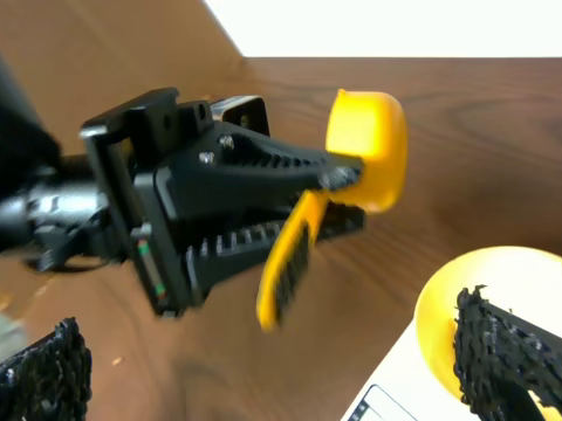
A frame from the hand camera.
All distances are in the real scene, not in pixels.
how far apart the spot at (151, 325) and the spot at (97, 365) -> 0.113 meters.
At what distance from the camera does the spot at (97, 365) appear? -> 0.577 meters.
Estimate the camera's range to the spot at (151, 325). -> 0.567 meters.
